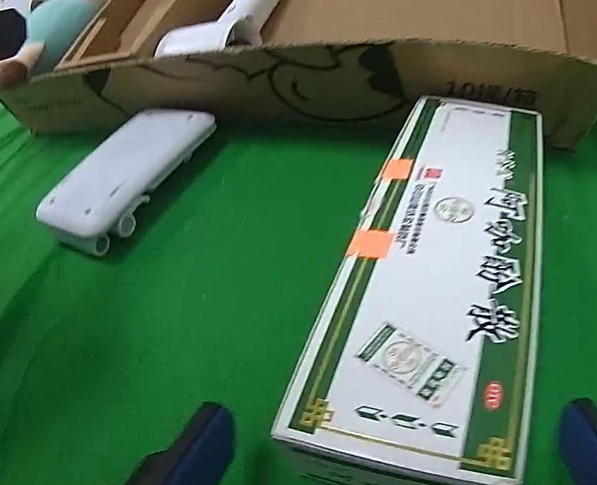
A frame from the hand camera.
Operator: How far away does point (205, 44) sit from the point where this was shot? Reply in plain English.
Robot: The estimated depth of point (205, 44) from the camera is 25.2 centimeters.
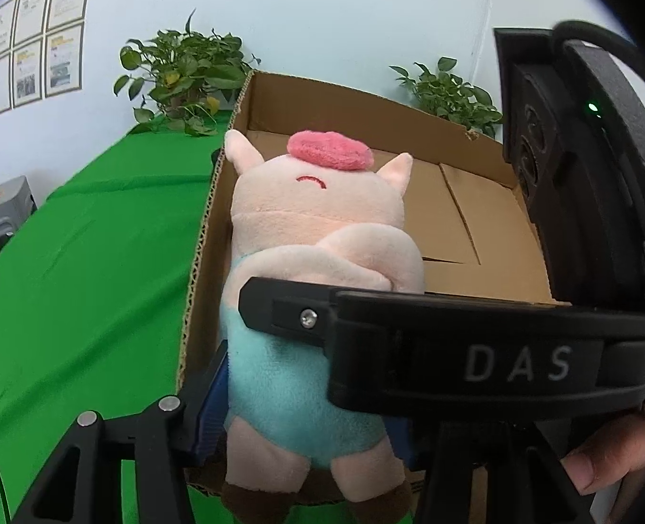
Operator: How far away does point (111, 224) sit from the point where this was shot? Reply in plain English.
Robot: The estimated depth of point (111, 224) from the camera is 31.6 centimeters.
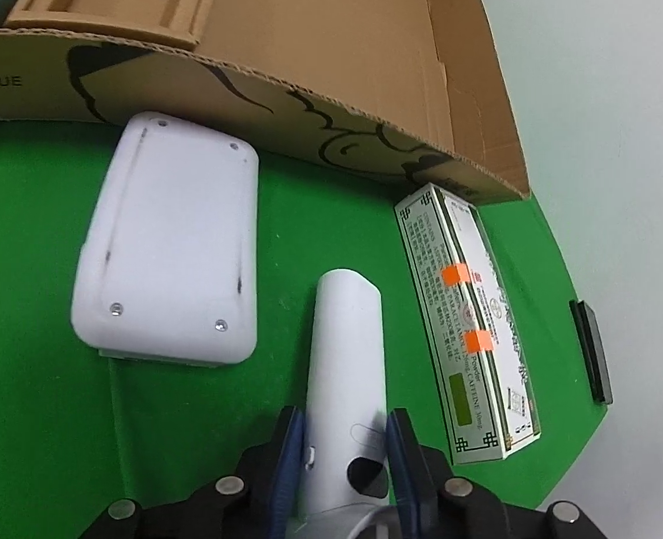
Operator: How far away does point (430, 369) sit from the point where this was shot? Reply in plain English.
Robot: The estimated depth of point (430, 369) from the camera is 20.9 centimeters.
